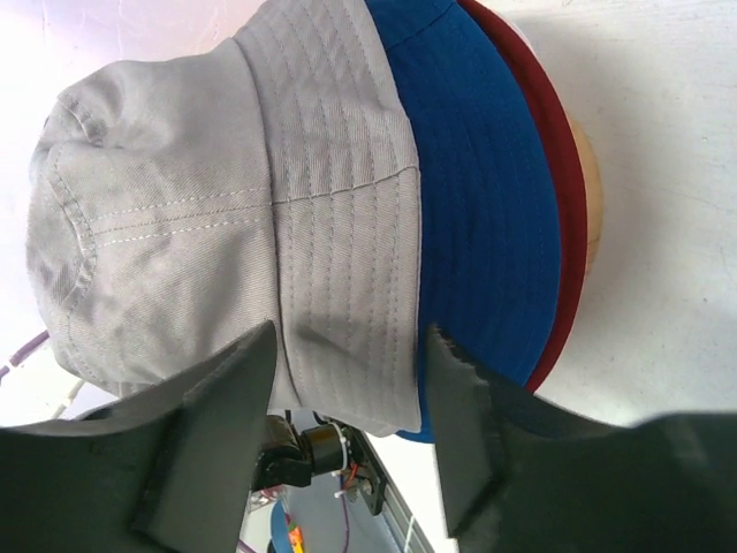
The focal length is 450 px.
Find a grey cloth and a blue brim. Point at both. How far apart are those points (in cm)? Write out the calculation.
Grey cloth: pixel (228, 189), depth ≈ 14.0 cm
Blue brim: pixel (489, 279), depth ≈ 16.7 cm
Offset across the image ≈ 9.3 cm
Depth offset = 16.7 - 14.0 = 2.7 cm
Distance = √(offset across the image² + depth offset²) = √(9.3² + 2.7²) = 9.7 cm
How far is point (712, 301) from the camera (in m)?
0.197
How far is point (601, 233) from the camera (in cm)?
24.3
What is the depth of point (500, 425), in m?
0.070
